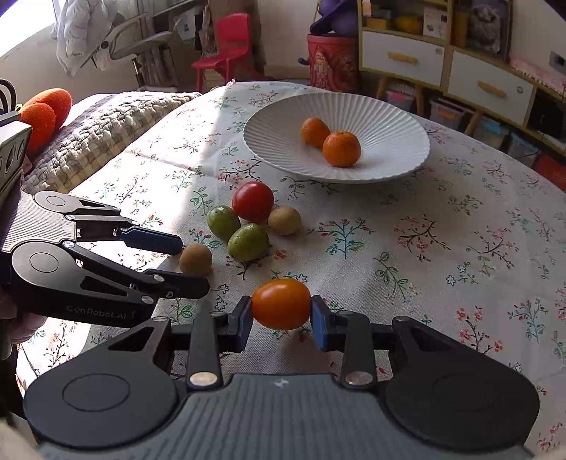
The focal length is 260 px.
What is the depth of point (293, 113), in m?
0.323
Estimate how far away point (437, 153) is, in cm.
30.0
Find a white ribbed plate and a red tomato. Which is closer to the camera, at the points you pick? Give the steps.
White ribbed plate: at (396, 144), depth: about 27.1 cm
Red tomato: at (252, 200), depth: about 22.9 cm
Compare the depths: 22.9 < 27.1
Answer: red tomato
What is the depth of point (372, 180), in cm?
20.5
